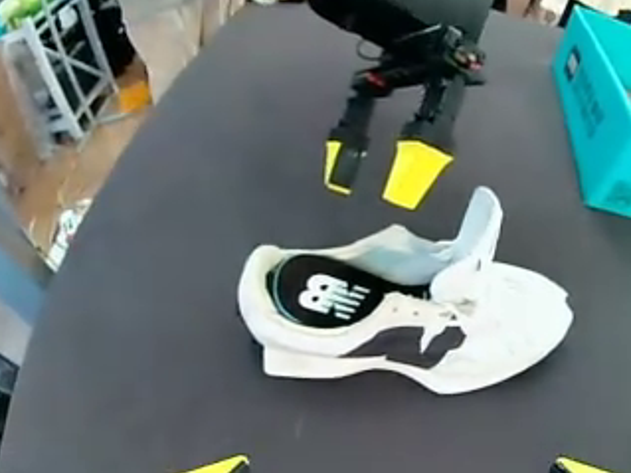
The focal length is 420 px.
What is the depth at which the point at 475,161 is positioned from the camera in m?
0.50

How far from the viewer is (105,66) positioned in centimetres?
201.0

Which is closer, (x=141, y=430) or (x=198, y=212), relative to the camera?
(x=141, y=430)

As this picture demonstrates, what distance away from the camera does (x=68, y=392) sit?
1.207ft

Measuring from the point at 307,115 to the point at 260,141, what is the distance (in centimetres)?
7.8

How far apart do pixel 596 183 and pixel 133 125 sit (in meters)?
1.99

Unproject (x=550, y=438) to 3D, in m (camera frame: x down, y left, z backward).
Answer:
(0.177, -0.207, -0.295)

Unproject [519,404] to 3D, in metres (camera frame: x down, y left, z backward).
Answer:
(0.149, -0.181, -0.318)

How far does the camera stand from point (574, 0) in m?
1.14

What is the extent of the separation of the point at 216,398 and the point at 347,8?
0.33 meters

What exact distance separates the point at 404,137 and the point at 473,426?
248 mm

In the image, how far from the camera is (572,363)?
1.095 ft

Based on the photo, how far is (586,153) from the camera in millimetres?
463

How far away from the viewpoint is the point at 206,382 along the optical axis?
1.188ft

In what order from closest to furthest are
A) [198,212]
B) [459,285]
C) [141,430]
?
1. [459,285]
2. [141,430]
3. [198,212]

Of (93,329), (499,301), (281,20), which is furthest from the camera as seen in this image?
(281,20)

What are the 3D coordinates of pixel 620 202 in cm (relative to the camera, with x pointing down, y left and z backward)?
(-5.9, -37.2, -41.9)

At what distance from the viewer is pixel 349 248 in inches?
13.02

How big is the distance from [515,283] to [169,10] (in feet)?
3.30

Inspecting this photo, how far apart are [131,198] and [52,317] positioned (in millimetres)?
179

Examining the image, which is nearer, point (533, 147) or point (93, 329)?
point (93, 329)

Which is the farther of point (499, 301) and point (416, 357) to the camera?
point (416, 357)

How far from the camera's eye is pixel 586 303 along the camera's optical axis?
369 millimetres
